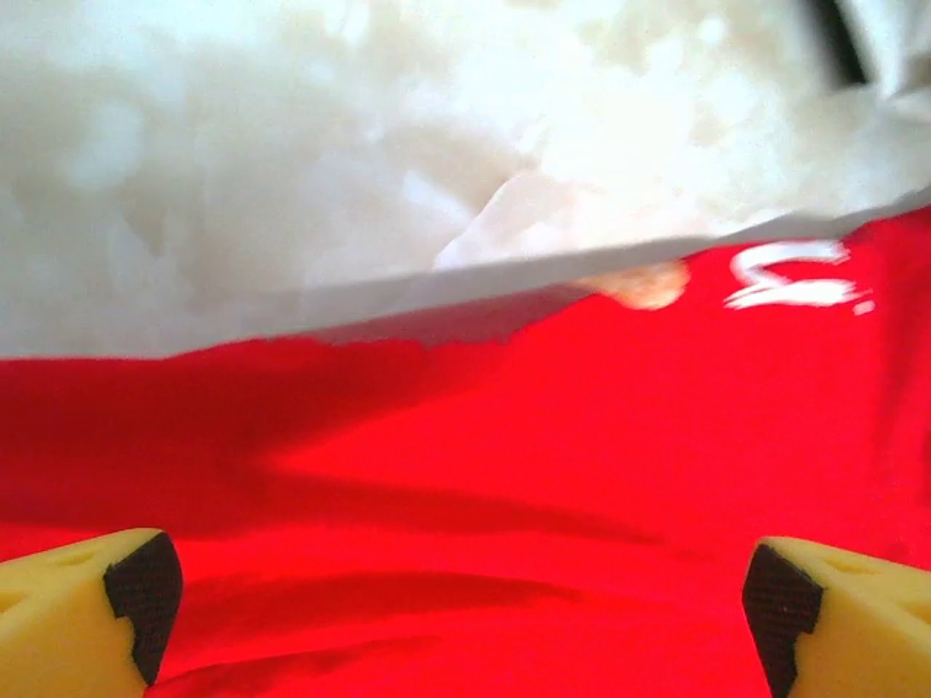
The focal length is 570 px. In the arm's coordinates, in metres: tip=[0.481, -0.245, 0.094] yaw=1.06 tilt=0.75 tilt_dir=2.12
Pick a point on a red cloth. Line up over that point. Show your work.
Red cloth: pixel (528, 515)
Spot straight below the gripper: (359, 523)
Gap right in the picture: about 0.051 m
Gap up in the picture: about 0.000 m
Picture right, in the arm's axes = (cos(yaw), sin(yaw)) = (cos(1.06), sin(1.06)) = (0.489, 0.872)
Picture up, in the arm's axes = (-sin(yaw), cos(yaw)) = (-0.872, 0.489)
Move = gap right * picture right + gap up * picture up = 0.051 * (0.489, 0.872) + 0.000 * (-0.872, 0.489) = (0.025, 0.044) m
New position = tip + move = (0.481, -0.245) + (0.025, 0.044) = (0.506, -0.201) m
Distance to move = sqrt(0.025^2 + 0.044^2) = 0.051 m
Lined up before the move (within 0.02 m)? 0.051 >= 0.02, so no
